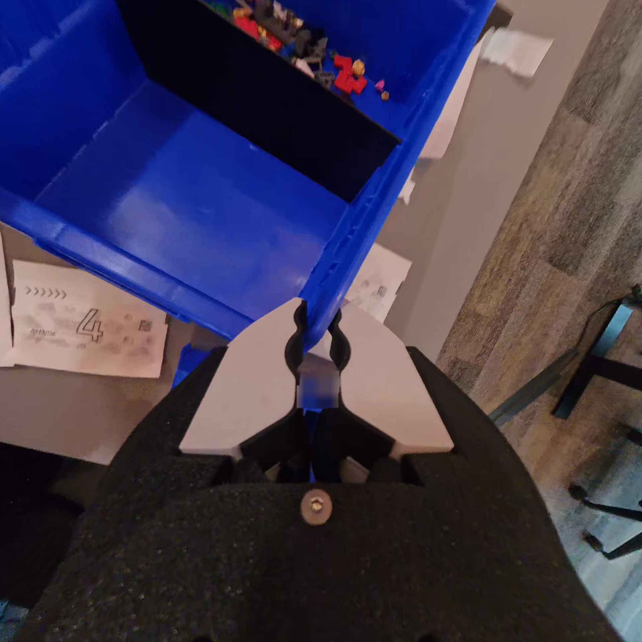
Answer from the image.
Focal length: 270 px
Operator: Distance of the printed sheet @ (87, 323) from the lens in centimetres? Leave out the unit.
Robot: 27.3
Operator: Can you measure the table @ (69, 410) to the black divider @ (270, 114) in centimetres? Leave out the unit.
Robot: 35.7
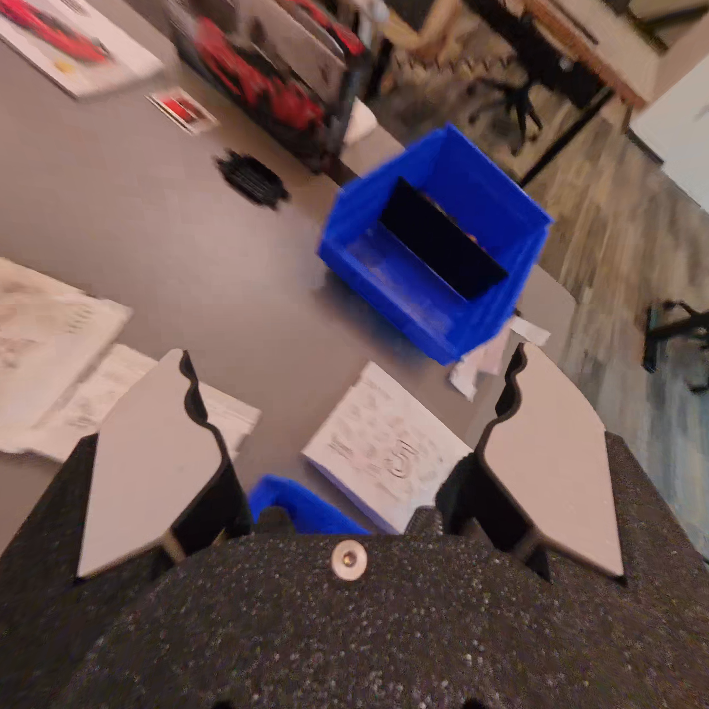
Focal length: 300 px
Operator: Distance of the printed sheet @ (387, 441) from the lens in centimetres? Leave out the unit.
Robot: 32.3
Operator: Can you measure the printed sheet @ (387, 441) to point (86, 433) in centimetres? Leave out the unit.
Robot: 26.7
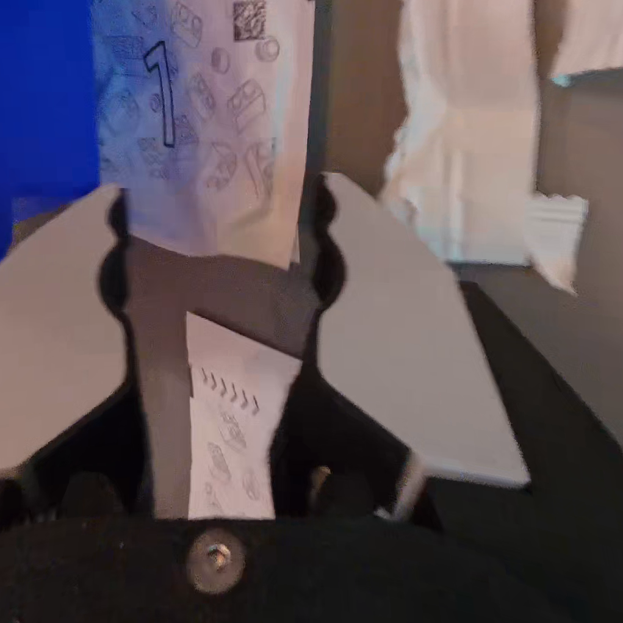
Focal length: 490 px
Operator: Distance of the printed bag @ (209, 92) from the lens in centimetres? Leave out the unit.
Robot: 15.1
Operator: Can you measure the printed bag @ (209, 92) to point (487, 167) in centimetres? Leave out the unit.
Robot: 9.0
